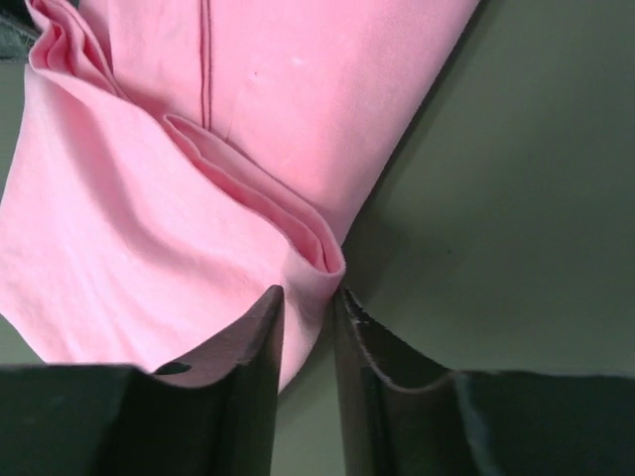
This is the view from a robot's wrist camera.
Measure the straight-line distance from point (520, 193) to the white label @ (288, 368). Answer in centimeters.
No white label in this image

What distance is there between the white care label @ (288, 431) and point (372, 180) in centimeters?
Not in frame

